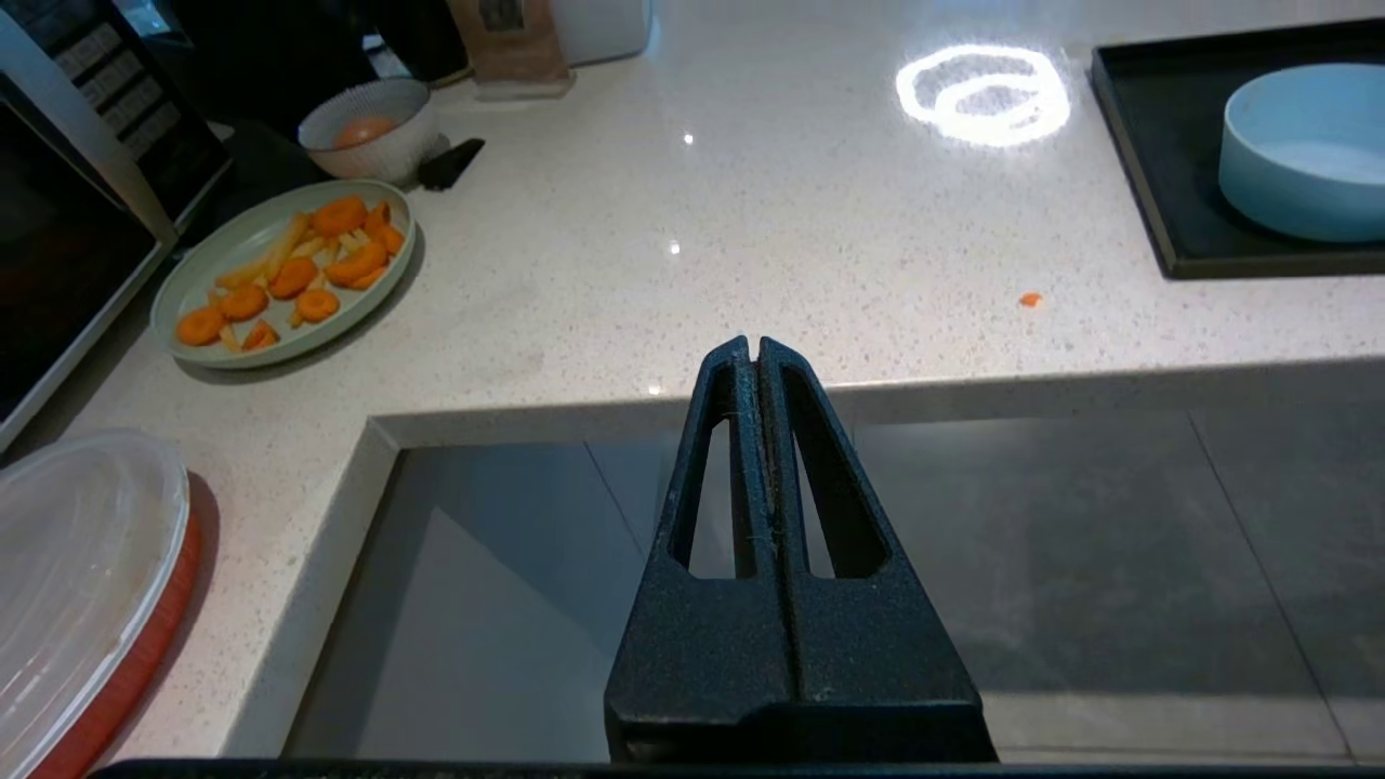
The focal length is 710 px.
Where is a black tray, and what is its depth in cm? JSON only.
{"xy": [1165, 82], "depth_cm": 51.3}
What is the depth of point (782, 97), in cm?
59.8
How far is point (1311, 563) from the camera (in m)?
1.04
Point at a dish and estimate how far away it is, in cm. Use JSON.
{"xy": [223, 266], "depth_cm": 54.2}
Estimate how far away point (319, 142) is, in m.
0.58
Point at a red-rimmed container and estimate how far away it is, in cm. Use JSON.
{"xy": [99, 526], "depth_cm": 34.9}
